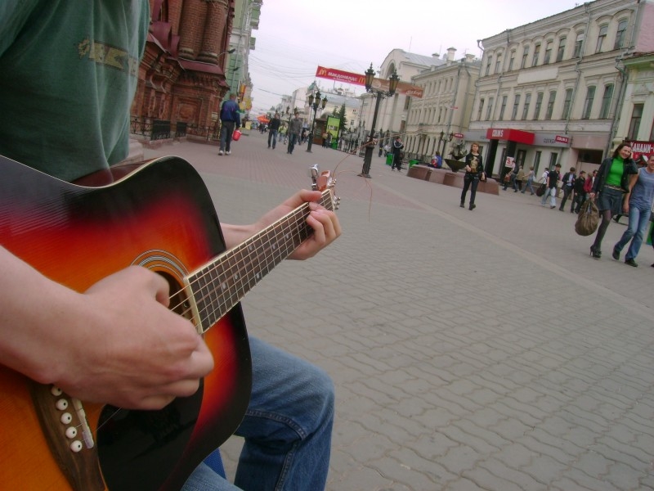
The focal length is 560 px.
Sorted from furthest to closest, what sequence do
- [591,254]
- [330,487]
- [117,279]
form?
[591,254]
[330,487]
[117,279]

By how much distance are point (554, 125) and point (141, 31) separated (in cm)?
4688

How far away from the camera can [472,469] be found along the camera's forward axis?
9.09 feet

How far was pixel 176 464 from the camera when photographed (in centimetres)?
119

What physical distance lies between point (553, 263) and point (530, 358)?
5431 millimetres

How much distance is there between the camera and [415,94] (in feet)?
84.7

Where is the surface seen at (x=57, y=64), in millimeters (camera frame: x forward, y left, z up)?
(1384, 671, 451)

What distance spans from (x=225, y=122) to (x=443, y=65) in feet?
192

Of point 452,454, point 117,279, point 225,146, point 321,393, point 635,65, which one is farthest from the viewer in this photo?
point 635,65

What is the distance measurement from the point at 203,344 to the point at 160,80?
18.3 metres

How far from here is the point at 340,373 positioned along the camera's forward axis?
3.60 m

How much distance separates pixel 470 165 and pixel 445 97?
5406cm

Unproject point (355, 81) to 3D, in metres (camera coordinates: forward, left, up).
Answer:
(67.12, -3.41, 19.82)

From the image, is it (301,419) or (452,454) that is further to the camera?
(452,454)

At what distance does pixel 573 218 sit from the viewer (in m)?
20.4

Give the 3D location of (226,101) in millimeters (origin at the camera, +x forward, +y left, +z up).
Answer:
(18984, 3453, 4906)

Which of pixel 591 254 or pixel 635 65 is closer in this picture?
pixel 591 254

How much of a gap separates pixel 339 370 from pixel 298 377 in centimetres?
208

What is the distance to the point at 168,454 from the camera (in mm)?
1164

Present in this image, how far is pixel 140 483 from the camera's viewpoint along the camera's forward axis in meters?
1.09

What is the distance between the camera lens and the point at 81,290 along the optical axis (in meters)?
1.00

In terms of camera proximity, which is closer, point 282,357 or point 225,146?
point 282,357

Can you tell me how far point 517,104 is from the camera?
50875 mm
